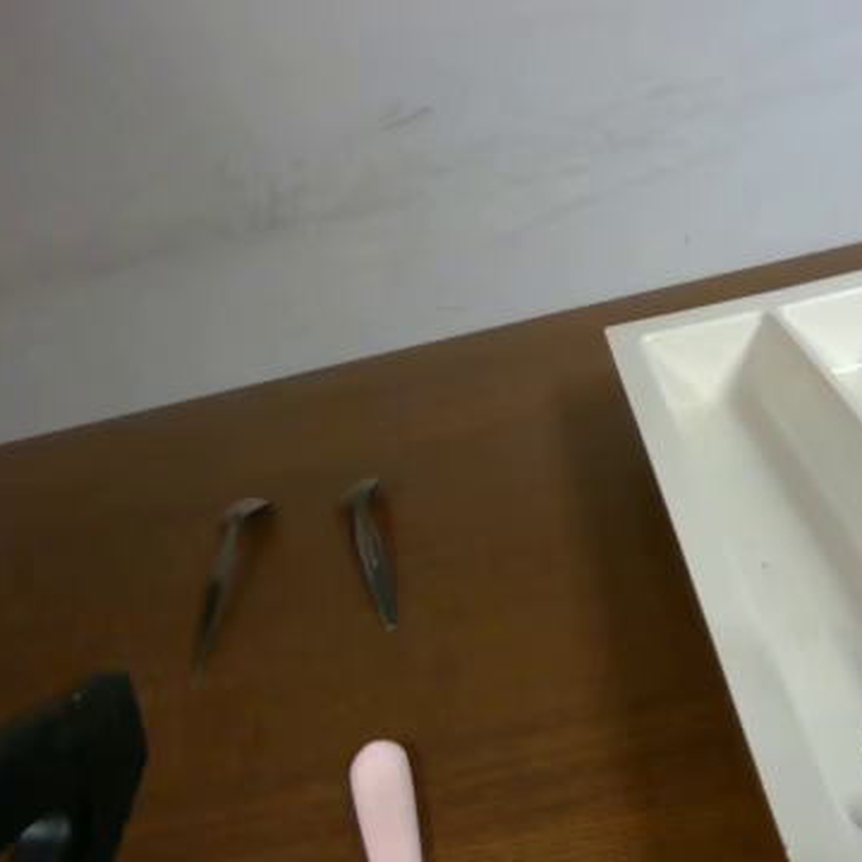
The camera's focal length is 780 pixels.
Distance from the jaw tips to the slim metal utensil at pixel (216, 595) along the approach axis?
Still 25.7cm.

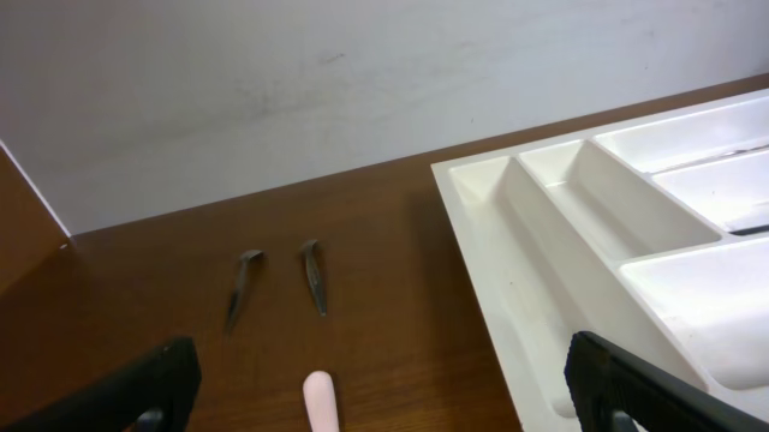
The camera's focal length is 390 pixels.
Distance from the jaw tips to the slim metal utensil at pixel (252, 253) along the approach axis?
Still 32.9cm.

